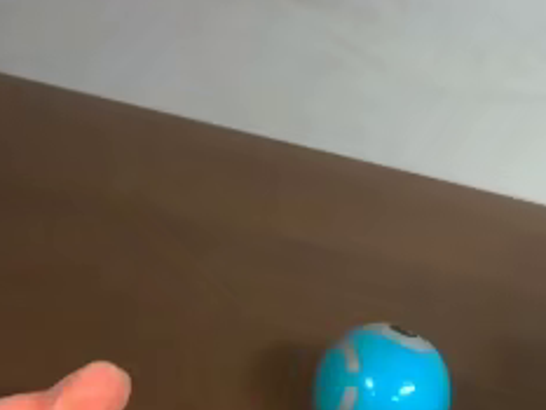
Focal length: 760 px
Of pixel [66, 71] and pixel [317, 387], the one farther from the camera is pixel [66, 71].
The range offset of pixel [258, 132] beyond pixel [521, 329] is 19.2 centimetres.
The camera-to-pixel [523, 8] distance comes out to 54.9 centimetres.
